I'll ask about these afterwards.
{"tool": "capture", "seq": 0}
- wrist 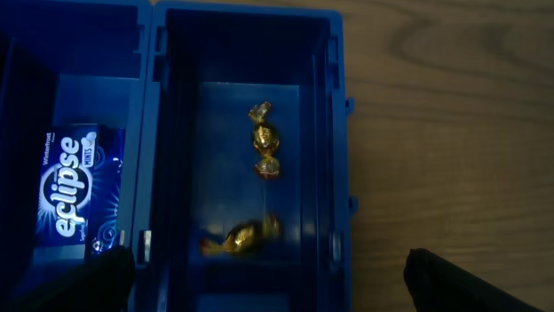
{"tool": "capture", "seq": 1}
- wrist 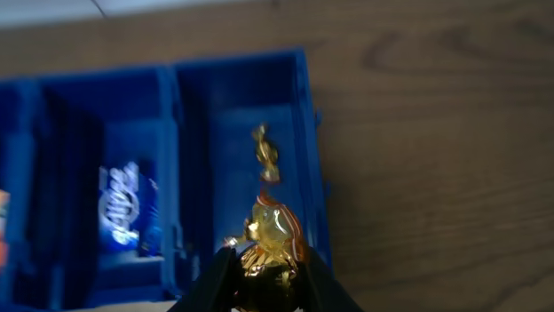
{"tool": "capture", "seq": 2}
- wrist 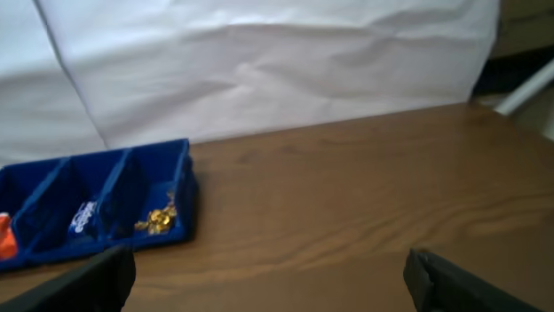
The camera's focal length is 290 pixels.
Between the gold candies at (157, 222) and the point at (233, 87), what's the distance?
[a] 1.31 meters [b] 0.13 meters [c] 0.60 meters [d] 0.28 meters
d
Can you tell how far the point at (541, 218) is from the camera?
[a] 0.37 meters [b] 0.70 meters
a
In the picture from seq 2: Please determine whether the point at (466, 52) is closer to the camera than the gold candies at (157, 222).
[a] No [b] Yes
a
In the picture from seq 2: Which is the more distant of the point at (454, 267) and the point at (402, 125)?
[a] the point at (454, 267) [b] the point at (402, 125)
b
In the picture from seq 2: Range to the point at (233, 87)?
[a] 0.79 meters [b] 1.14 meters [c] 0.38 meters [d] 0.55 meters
d
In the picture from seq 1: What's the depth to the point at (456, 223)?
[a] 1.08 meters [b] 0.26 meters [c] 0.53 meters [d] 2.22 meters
b
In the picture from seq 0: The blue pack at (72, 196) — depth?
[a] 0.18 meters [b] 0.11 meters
a
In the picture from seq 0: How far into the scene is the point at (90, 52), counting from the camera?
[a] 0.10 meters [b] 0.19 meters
b
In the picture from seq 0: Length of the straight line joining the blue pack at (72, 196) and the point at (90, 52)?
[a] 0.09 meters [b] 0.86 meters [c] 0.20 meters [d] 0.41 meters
a
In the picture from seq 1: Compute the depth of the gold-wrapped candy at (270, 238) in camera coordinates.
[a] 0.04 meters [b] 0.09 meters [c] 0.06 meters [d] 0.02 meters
b
